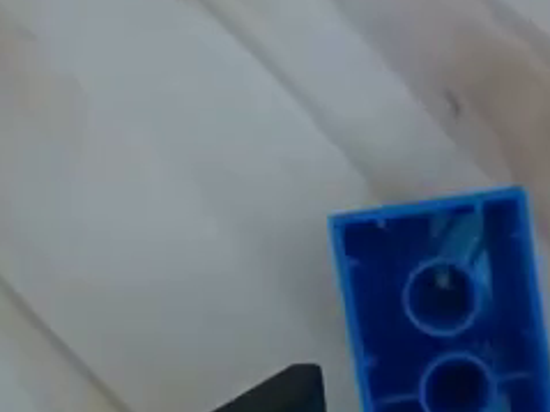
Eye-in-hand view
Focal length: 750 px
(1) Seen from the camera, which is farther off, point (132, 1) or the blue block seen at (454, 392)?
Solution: I think point (132, 1).
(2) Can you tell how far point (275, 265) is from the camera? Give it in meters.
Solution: 0.143 meters or so.
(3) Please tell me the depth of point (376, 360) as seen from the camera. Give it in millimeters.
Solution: Somewhere near 118 millimeters.
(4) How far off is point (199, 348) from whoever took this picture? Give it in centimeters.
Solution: The camera is 14.4 centimeters from point (199, 348).
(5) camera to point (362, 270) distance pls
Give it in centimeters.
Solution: It's about 12.0 centimeters away.
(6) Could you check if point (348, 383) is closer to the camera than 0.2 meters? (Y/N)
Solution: Y.
